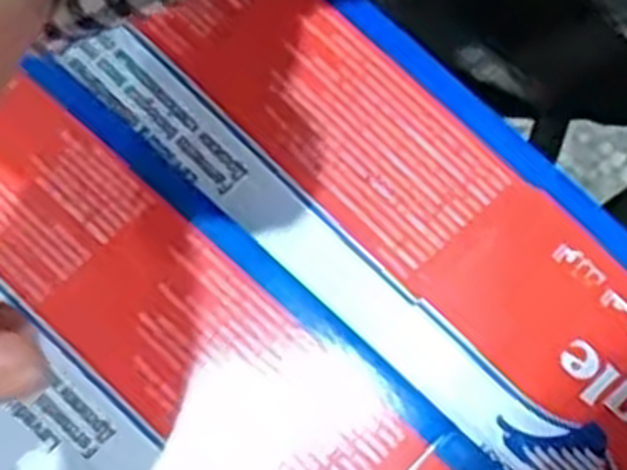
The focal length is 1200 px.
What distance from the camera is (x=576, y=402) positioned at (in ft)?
0.96

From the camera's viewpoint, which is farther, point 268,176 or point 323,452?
point 268,176

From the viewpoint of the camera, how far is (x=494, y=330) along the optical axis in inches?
11.84

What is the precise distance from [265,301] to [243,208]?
1.15 inches

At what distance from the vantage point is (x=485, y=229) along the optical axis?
310 millimetres

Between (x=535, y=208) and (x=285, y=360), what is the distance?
0.08 metres

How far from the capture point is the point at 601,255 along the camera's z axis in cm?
30.8

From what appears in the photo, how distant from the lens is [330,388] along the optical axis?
0.29 metres

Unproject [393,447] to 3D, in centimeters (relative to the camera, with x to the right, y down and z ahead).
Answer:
(1.9, 5.1, 28.5)

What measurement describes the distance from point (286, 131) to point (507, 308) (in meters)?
0.08

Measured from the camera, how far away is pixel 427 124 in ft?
1.06

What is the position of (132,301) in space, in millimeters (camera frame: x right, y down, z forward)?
(-45, 17, 302)

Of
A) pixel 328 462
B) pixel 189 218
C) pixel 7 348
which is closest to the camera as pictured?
pixel 7 348

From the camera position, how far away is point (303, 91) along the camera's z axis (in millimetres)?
330

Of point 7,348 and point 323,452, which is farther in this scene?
point 323,452

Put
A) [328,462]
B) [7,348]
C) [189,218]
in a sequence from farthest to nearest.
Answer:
1. [189,218]
2. [328,462]
3. [7,348]

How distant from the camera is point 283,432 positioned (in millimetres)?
288

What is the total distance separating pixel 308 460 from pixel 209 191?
7.8 centimetres

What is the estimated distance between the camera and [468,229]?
0.31 m

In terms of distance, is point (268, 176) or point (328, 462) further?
point (268, 176)

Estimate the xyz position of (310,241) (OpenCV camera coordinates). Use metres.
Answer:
(-0.001, 0.002, 0.311)

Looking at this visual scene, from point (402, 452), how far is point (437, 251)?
0.180 feet

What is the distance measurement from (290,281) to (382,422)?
0.145 ft
